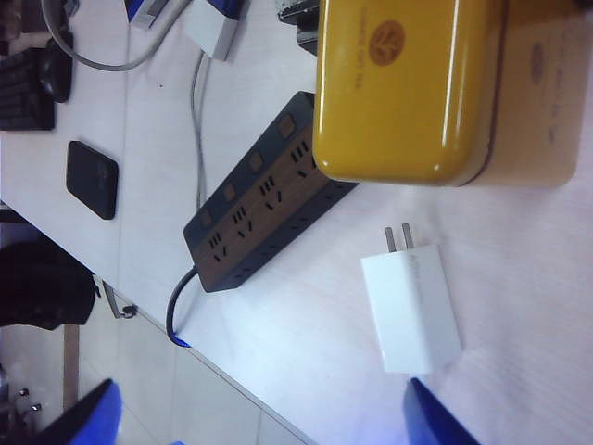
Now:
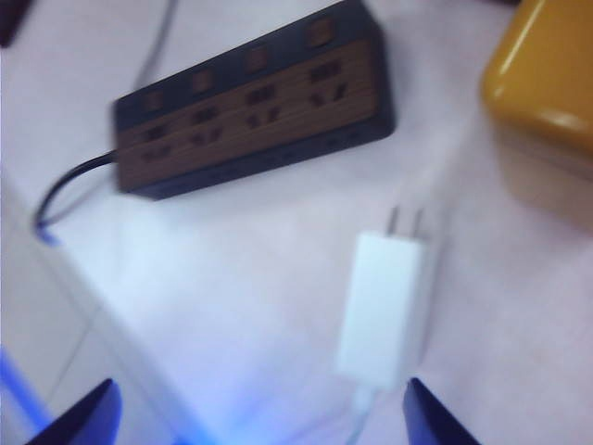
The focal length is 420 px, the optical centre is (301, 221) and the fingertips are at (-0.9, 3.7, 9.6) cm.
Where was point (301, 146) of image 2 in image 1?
[308, 210]
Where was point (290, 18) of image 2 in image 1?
[267, 121]
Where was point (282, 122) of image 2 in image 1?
[287, 198]
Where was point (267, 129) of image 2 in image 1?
[280, 207]
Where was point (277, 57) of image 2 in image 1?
[268, 154]
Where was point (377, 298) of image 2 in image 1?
[389, 305]
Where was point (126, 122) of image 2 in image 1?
[195, 241]
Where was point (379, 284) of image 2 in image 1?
[386, 293]
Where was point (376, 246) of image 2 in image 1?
[374, 264]
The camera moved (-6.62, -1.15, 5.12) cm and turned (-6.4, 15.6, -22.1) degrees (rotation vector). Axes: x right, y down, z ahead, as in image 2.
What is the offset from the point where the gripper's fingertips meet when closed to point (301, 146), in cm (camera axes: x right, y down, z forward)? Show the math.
In image 1: (308, 210)
Lens distortion: small
Without the rotation = (308, 210) rotated by (6.4, -15.6, 22.1) degrees = (207, 144)
Shift in x = 207 − 301 = -94 px
Pixels from centre = 207 − 301 = -94 px
Depth = (focal length × move right − pixels from centre × move ahead) ÷ shift = (420 × (-6.62) − (-94) × 5.12) ÷ (-94) = (-2780.4 − (-481.28)) ÷ (-94) = -2299.12 ÷ (-94) = 24.5 cm
Right of the camera = (x − centre x) × depth ÷ focal length = (301 − 301) × 24.5 ÷ 420 = 0.0 cm
Down from the camera = (y − centre y) × depth ÷ focal length = (146 − 221) × 24.5 ÷ 420 = -4.4 cm
From the fingertips = (right, down, depth) − fingertips = (0.0, -4.4, 24.5) − (-0.9, 3.7, 9.6) = (0.9, -8.1, 14.9) cm
Between the fingers? no
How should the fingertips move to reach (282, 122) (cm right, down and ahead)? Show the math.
In image 1: (287, 198)
Lens distortion: small
Without the rotation = (287, 198) rotated by (6.4, -15.6, 22.1) degrees = (190, 123)
Shift in x = 190 − 282 = -92 px
Pixels from centre = 190 − 301 = -111 px
Depth = (focal length × move right − pixels from centre × move ahead) ÷ shift = (420 × (-6.62) − (-111) × 5.12) ÷ (-92) = (-2780.4 − (-568.32)) ÷ (-92) = -2212.08 ÷ (-92) = 24.0 cm
Right of the camera = (x − centre x) × depth ÷ focal length = (282 − 301) × 24.0 ÷ 420 = -1.1 cm
Down from the camera = (y − centre y) × depth ÷ focal length = (122 − 221) × 24.0 ÷ 420 = -5.7 cm
From the fingertips = (right, down, depth) − fingertips = (-1.1, -5.7, 24.0) − (-0.9, 3.7, 9.6) = (-0.2, -9.4, 14.4) cm
Between the fingers? no
